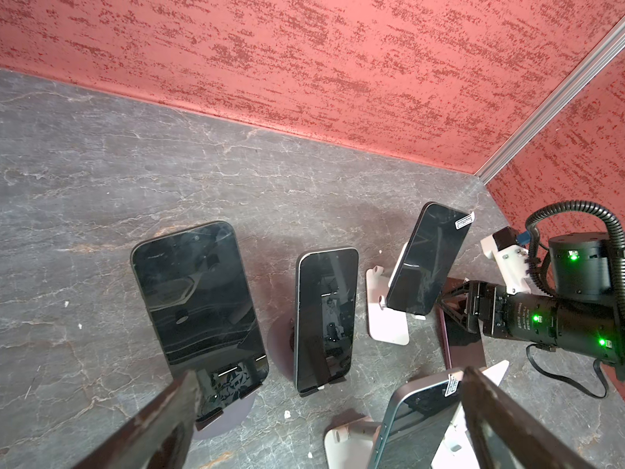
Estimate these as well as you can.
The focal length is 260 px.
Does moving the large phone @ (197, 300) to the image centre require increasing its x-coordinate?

yes

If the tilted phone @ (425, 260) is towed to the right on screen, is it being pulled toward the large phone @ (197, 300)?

no

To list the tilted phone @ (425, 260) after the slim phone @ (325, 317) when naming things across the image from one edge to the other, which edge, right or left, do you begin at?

left

